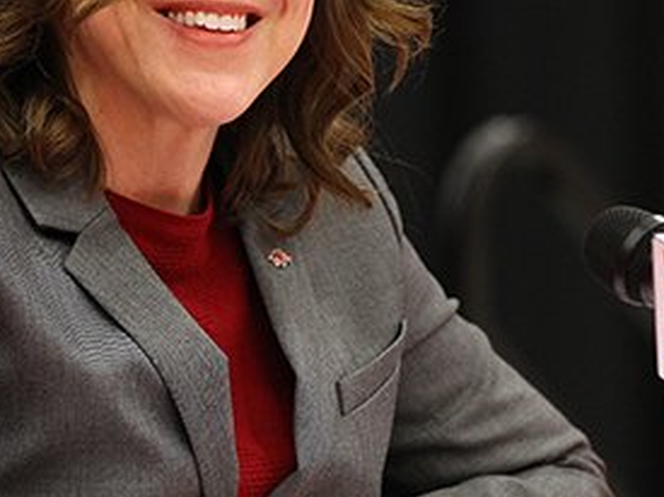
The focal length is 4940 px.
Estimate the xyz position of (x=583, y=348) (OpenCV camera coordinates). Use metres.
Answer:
(0.51, 0.20, 10.03)

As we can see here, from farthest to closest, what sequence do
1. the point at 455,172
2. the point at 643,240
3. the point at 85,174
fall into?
the point at 455,172
the point at 85,174
the point at 643,240

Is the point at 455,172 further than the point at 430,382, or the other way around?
the point at 455,172

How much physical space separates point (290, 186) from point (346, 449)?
1.55 ft

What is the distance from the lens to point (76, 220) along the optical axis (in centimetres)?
470

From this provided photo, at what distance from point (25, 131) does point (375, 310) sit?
0.59 metres

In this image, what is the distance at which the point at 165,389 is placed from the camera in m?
4.62

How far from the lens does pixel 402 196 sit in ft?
32.1

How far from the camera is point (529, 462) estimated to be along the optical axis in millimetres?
5324

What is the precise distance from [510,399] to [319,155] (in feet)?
1.12

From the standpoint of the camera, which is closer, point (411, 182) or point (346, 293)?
point (346, 293)

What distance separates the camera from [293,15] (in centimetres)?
500

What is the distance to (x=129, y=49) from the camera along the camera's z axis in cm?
479

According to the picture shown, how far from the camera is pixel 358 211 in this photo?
5.44m

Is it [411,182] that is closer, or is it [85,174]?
[85,174]

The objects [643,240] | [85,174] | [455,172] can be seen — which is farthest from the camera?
[455,172]

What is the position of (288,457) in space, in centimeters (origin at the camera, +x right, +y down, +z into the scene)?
(-4, 21, 492)

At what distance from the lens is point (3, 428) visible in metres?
4.55

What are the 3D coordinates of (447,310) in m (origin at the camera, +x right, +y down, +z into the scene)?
(0.13, 0.07, 5.49)

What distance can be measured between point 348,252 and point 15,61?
1.88 feet

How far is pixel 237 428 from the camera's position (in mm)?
4882

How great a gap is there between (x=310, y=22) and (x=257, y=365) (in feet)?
1.60

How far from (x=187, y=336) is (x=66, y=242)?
0.49 feet
